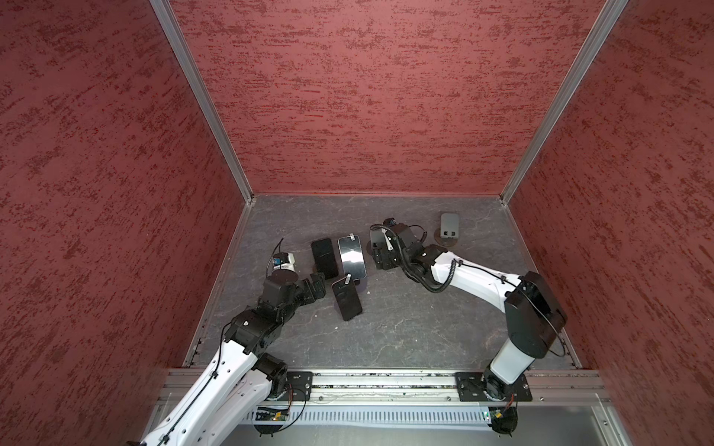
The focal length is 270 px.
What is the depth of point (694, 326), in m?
0.552
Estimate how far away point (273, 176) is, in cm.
119.4
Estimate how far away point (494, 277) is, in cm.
52.1
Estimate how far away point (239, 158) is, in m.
1.118
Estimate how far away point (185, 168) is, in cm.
83.7
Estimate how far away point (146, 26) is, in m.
0.688
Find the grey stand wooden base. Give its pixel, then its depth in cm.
(449, 221), 103.8 cm
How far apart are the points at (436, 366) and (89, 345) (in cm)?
83.0
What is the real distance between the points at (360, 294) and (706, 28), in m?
1.032
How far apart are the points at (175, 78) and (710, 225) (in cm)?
133.9
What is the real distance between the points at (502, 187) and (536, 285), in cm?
87.0
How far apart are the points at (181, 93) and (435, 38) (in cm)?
77.4
